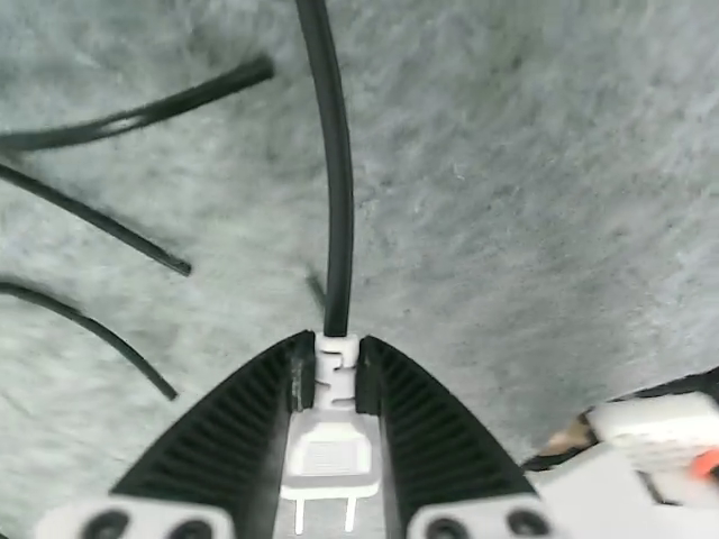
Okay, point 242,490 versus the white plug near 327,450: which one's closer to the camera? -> point 242,490
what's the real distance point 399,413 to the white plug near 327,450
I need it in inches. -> 1.1
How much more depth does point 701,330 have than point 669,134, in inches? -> 2.1
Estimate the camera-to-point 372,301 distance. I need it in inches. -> 7.5
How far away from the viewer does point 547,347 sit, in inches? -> 8.4
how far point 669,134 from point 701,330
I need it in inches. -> 3.9
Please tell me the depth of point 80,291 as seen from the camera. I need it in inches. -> 6.9
